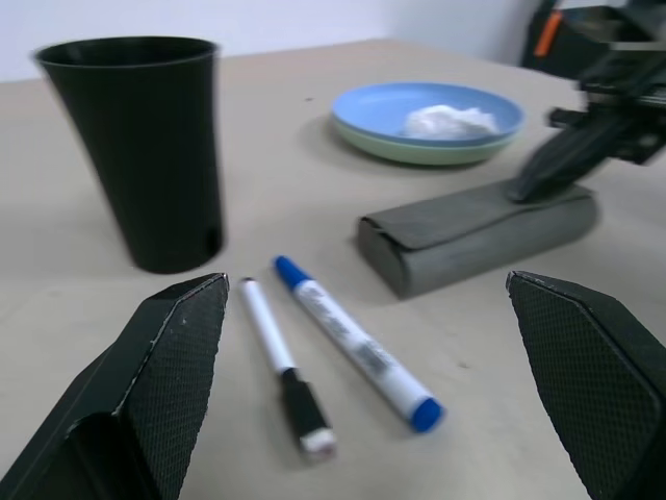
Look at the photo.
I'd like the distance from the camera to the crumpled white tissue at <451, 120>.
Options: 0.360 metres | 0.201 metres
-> 0.360 metres
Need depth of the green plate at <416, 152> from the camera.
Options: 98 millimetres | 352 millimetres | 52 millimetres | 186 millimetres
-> 352 millimetres
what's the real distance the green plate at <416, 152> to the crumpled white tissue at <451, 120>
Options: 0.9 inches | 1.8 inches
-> 1.8 inches
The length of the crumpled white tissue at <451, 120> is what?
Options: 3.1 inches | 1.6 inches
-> 3.1 inches
